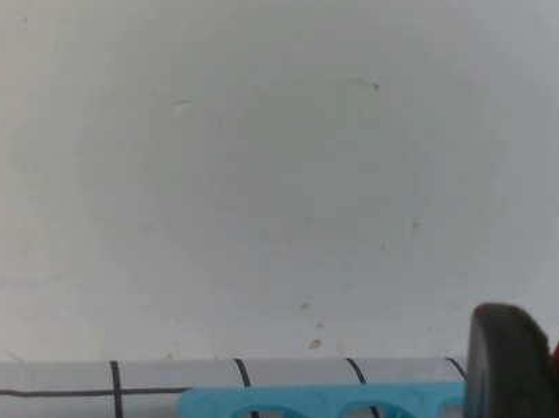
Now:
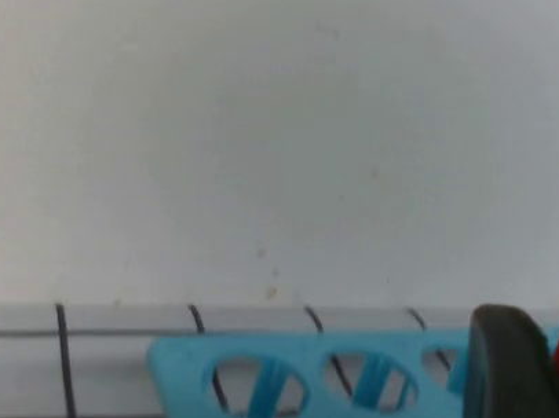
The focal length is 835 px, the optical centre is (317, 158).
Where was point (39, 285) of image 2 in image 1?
[95, 345]
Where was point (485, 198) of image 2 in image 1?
[523, 248]
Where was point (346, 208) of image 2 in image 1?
[385, 262]
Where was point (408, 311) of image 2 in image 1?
[447, 360]
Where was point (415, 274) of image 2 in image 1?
[456, 323]
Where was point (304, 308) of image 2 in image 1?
[346, 359]
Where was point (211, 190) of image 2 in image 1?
[253, 251]
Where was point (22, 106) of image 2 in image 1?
[75, 182]
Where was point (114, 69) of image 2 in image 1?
[159, 143]
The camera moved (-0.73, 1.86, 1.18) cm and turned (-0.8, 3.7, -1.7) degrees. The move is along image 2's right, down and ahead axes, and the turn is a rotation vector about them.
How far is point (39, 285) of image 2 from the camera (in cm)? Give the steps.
Match in image 1: (95, 345)
Lens distortion: small
Without the rotation = (95, 345) rotated by (0.8, -3.7, 1.7) degrees = (32, 329)
Shift in y = 329 - 285 = 44 px
Pixels from centre = 329 - 158 = 171 px
Depth = (focal length × move down - pixels from centre × move ahead) / shift = (835 × 1.86 - 171 × 1.18) / 44 = (1553.1 - 201.78) / 44 = 1351.32 / 44 = 30.7 cm
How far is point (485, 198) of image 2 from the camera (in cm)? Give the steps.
Match in image 1: (523, 248)
Lens distortion: small
Without the rotation = (523, 248) rotated by (0.8, -3.7, 1.7) degrees = (464, 240)
Shift in y = 240 - 198 = 42 px
Pixels from centre = 240 - 158 = 82 px
Depth = (focal length × move down - pixels from centre × move ahead) / shift = (835 × 1.86 - 82 × 1.18) / 42 = (1553.1 - 96.76) / 42 = 1456.34 / 42 = 34.7 cm
